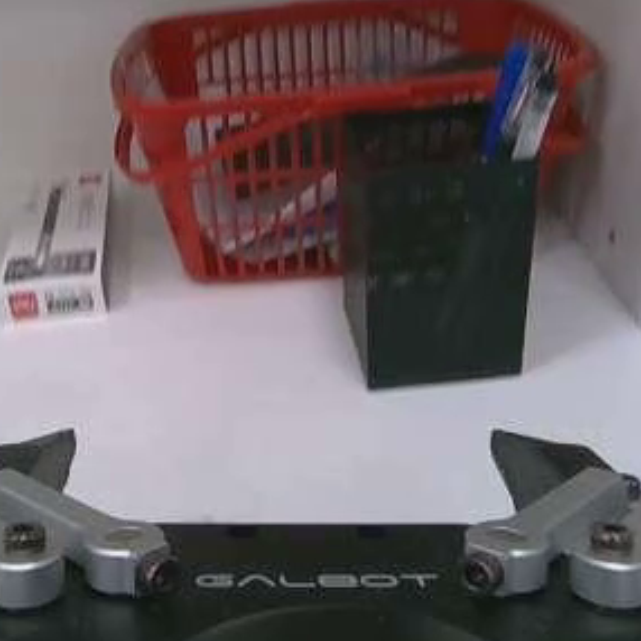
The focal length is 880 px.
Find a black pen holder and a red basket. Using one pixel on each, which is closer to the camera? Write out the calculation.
Black pen holder: at (435, 218), depth ≈ 36.1 cm
Red basket: at (231, 99), depth ≈ 42.0 cm
Comparison: 36.1 < 42.0
Closer: black pen holder
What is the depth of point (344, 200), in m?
0.416
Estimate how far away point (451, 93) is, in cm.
41.7
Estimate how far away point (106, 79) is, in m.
0.603
